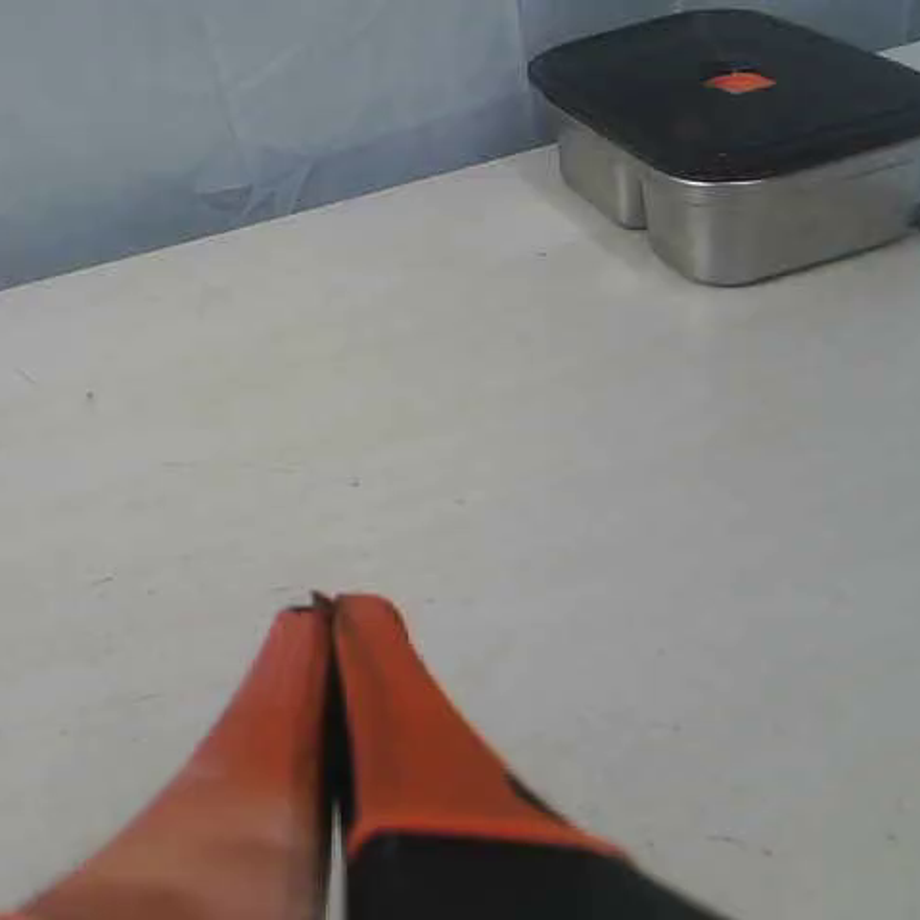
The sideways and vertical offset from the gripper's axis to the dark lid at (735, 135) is 19.7 cm to the right and 4.2 cm up.
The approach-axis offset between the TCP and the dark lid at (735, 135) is 37.2 cm.
